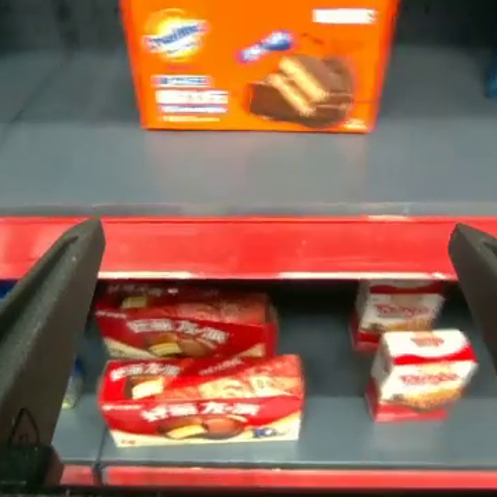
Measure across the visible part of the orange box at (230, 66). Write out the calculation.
Real size ~ 18.2 cm
Edge pixels: (131, 66), (384, 66)
Size in the image = 384 - 131 = 253 px
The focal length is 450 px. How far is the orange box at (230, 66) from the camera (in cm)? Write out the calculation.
Depth = focal length * real size / size in the image = 450 * 18.2 / 253 = 32.4 cm
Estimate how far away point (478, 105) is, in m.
0.382
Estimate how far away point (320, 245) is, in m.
0.295
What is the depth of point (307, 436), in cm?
55.3
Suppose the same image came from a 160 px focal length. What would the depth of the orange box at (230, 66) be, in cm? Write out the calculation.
Depth = focal length * real size / size in the image = 160 * 18.2 / 253 = 11.5 cm
